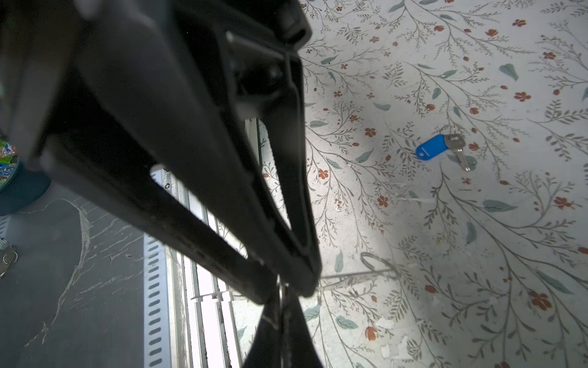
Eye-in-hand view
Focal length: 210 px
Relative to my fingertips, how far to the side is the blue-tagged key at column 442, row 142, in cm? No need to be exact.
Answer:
22 centimetres to the right.
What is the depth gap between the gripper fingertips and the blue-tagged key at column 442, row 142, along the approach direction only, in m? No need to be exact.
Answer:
0.21 metres.
